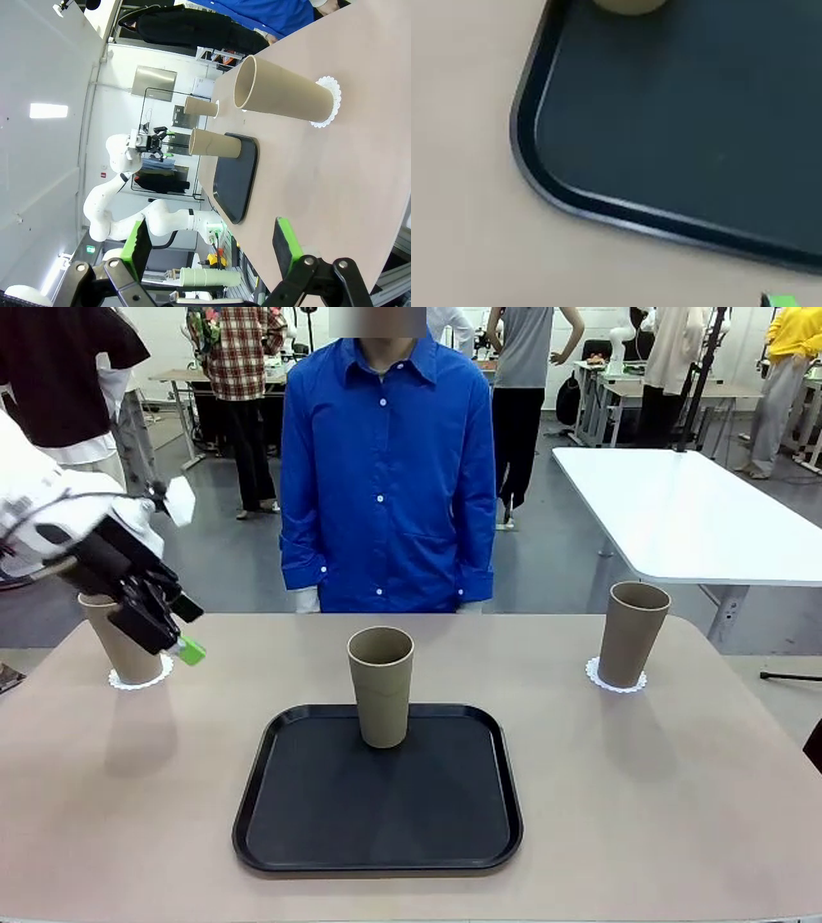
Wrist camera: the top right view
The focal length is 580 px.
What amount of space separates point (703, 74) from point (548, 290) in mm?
169

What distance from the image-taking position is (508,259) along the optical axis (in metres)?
0.35

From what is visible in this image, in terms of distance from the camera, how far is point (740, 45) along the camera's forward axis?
37.5cm

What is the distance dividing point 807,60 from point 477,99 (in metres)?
0.22

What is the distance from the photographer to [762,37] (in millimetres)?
376

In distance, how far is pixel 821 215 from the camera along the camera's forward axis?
354mm

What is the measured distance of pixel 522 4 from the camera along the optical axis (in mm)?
379

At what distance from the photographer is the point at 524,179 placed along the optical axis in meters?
0.35

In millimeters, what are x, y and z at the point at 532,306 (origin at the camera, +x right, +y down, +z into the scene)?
(-51, 94, 341)

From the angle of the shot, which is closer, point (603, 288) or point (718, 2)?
point (603, 288)

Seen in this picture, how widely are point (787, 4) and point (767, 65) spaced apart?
2.00 inches

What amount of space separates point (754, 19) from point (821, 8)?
52 mm

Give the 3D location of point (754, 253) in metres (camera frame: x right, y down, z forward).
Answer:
(0.085, 0.062, 0.343)

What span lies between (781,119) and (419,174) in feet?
0.78

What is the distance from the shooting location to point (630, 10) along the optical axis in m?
0.36

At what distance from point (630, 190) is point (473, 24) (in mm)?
154

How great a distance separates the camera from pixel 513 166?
357mm

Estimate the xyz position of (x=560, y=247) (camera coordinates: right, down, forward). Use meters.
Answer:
(-0.034, 0.058, 0.348)

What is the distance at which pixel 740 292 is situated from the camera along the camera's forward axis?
0.35 meters

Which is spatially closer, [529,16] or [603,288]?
[603,288]
